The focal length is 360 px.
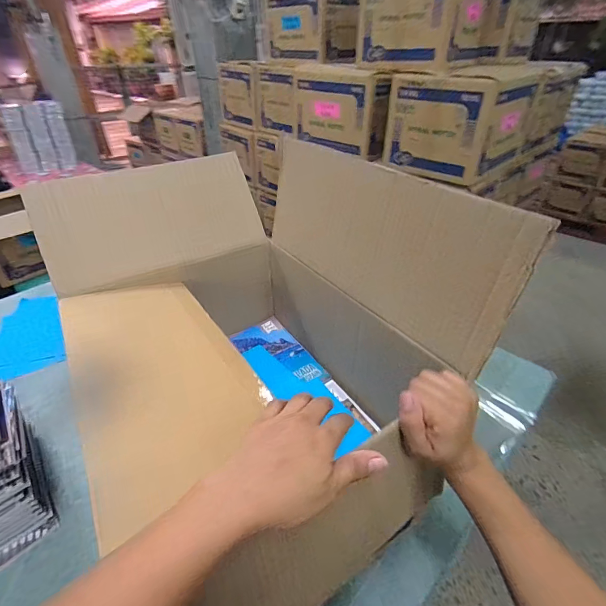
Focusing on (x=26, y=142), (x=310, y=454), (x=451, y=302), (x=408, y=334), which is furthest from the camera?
(x=26, y=142)

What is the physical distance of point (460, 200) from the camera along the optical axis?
0.335 meters

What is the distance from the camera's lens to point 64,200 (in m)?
0.527

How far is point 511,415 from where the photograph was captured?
0.682m

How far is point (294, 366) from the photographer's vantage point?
24.12 inches

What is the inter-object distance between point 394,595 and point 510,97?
1.437 meters

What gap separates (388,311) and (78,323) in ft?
1.274

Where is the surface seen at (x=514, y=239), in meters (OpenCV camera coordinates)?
(0.178, -0.053, 0.300)

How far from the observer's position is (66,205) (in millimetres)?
529

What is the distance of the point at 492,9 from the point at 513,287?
1802mm

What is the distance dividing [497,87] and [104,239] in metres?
1.120

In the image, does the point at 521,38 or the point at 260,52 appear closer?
the point at 521,38

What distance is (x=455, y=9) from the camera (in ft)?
4.095

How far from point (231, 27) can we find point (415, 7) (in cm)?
142.5

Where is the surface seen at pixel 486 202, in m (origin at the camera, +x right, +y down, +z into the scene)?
(0.164, -0.090, 0.317)

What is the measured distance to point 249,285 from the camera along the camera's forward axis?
0.685 meters

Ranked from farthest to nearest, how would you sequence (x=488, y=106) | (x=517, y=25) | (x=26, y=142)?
(x=26, y=142)
(x=517, y=25)
(x=488, y=106)

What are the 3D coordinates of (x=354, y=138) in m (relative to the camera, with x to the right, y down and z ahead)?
(0.207, -0.664, 1.439)

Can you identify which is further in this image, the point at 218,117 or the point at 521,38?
the point at 218,117

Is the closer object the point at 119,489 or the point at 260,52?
the point at 119,489

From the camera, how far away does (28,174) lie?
2.236 m

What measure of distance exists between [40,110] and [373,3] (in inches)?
80.12

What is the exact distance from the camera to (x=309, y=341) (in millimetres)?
638
